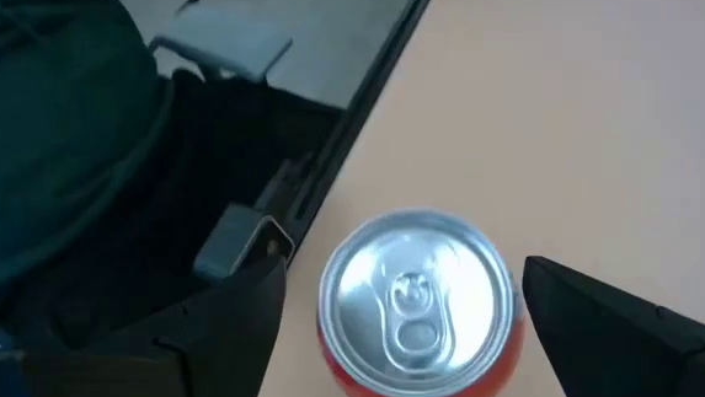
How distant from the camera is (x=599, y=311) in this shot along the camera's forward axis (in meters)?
0.07

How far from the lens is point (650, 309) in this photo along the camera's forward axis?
7.2 centimetres

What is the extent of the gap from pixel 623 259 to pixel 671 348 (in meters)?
0.19

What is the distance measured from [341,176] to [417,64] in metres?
0.13

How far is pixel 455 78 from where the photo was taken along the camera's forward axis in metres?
0.32

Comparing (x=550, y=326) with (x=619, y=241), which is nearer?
(x=550, y=326)

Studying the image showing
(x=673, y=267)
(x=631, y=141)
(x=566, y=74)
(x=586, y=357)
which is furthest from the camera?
(x=566, y=74)

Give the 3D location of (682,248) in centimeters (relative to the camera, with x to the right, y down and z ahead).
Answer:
(18.7, 2.8, 21.4)

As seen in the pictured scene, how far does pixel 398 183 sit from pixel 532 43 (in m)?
0.17

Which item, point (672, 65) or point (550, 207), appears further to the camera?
point (672, 65)

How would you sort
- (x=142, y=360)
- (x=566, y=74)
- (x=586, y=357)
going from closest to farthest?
(x=142, y=360)
(x=586, y=357)
(x=566, y=74)

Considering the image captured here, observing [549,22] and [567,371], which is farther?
[549,22]

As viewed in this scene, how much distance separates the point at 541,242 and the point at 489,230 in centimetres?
3.2

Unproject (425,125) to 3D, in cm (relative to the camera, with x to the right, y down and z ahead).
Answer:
(5.6, -5.5, 30.3)

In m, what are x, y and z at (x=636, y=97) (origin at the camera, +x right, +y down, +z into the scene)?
(0.203, -0.072, 0.275)

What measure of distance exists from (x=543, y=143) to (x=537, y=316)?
0.678 feet

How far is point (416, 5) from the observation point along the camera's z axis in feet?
1.26

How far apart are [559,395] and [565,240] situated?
87 mm

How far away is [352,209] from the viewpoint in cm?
27.5

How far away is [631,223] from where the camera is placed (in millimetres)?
229

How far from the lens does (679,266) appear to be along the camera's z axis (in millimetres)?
210

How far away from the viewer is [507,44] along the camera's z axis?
1.080ft

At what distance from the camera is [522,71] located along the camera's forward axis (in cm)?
31.0
